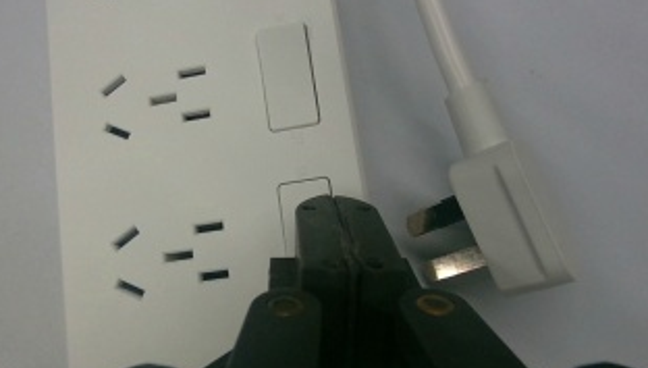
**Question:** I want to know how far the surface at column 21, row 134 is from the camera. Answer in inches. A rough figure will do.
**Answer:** 6

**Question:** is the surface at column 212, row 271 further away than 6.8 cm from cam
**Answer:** Yes

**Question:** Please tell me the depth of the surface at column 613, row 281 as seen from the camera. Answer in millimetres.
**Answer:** 132

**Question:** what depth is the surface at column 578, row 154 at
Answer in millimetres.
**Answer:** 139

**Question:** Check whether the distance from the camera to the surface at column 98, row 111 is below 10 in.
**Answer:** Yes

